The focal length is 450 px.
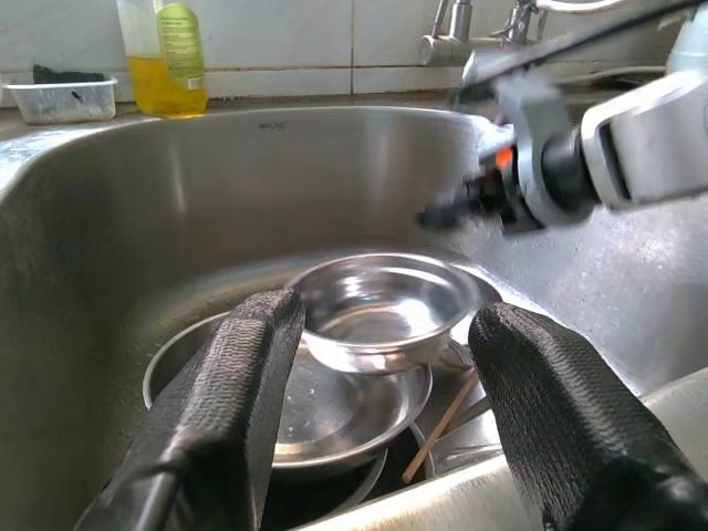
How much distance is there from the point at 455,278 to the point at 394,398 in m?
0.109

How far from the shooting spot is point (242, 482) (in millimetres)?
62

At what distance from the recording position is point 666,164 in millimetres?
204

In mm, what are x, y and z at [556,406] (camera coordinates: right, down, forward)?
(30, 21, 67)

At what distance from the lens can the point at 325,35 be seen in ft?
1.780

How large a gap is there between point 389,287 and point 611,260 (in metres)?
0.198

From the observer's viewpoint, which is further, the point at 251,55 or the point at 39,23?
the point at 251,55

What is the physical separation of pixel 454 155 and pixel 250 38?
269 millimetres

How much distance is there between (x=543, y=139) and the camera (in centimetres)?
24.9

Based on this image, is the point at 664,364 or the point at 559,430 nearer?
the point at 559,430

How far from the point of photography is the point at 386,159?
0.546 meters

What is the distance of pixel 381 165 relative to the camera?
21.58 inches

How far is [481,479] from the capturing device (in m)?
0.101

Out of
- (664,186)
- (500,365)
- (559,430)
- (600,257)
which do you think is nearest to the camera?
(559,430)

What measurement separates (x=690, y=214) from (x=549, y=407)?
13.73 inches

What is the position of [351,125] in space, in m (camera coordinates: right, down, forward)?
(-0.004, -0.166, 0.530)

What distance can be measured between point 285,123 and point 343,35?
0.145 metres

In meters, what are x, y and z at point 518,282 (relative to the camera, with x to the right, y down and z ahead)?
(0.180, 0.017, 0.495)

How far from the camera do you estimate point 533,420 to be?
0.242 ft

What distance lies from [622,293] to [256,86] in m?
0.448

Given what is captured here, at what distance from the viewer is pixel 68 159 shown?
354 millimetres

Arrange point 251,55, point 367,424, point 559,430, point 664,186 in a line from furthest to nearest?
1. point 251,55
2. point 367,424
3. point 664,186
4. point 559,430

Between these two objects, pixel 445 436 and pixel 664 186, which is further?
pixel 445 436
